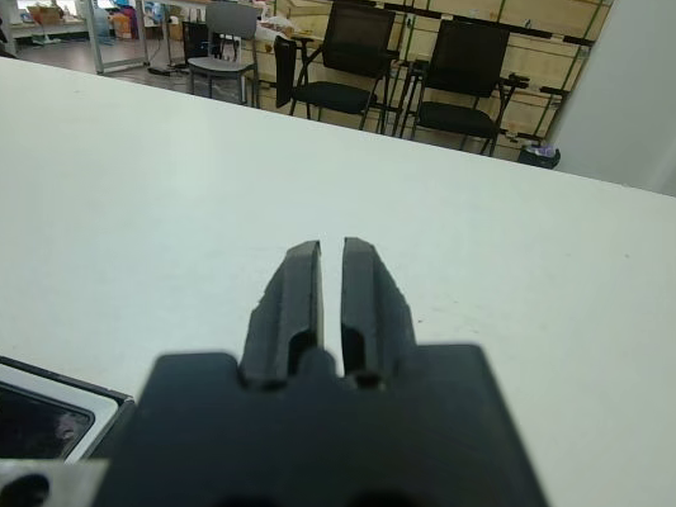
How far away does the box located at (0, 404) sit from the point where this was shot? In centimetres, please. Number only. 14.6
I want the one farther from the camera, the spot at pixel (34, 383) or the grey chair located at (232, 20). grey chair located at (232, 20)
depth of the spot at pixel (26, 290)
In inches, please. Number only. 8.9
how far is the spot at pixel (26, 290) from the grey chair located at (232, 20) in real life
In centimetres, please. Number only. 304.4
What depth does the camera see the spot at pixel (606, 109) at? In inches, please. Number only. 96.1
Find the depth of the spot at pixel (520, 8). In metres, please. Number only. 2.504
